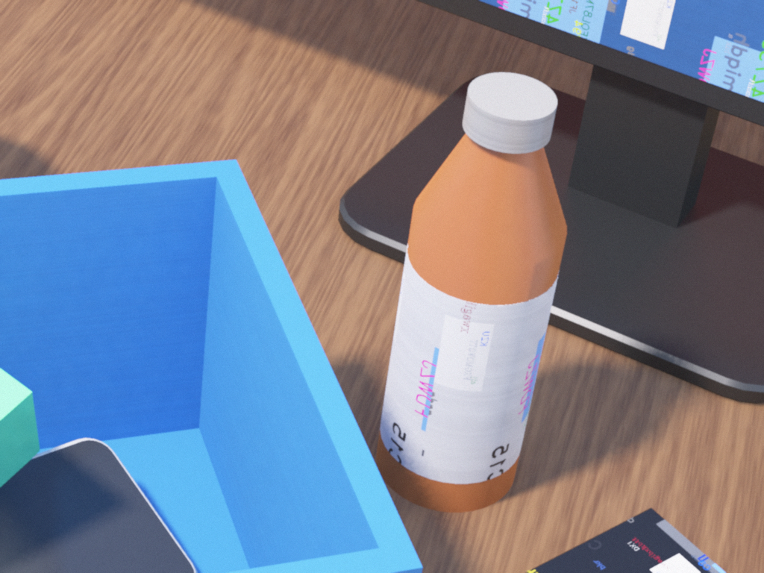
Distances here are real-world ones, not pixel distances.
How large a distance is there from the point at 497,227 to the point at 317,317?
17.4cm

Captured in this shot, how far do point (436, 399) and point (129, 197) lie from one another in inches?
5.16

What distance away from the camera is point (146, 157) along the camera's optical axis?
2.782ft

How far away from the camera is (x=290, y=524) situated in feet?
1.916

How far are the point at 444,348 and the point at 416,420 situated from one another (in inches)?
1.47

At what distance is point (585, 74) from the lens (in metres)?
0.956

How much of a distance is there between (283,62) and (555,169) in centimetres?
16.1

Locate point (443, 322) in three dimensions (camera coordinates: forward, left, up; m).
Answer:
(0.632, -0.021, -0.013)

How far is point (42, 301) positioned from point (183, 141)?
0.778 feet

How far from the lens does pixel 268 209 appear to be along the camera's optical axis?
2.711ft

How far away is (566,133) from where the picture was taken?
888 millimetres

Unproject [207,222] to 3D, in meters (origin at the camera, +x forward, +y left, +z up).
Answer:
(0.641, 0.061, 0.022)

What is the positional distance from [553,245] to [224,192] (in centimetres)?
11.4

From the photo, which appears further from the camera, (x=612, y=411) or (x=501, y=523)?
(x=612, y=411)

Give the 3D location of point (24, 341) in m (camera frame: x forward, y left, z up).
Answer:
(0.647, 0.127, -0.020)

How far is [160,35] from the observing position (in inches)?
36.95

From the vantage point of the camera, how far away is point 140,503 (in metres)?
0.637

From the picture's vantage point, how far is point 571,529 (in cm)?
68.3

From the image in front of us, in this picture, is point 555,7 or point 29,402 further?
point 555,7

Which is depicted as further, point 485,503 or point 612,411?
point 612,411

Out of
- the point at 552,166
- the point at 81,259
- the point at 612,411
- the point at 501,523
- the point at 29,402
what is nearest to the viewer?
the point at 29,402

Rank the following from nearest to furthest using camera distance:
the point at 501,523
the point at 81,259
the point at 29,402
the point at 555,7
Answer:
the point at 29,402 < the point at 81,259 < the point at 501,523 < the point at 555,7

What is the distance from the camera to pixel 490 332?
24.84 inches
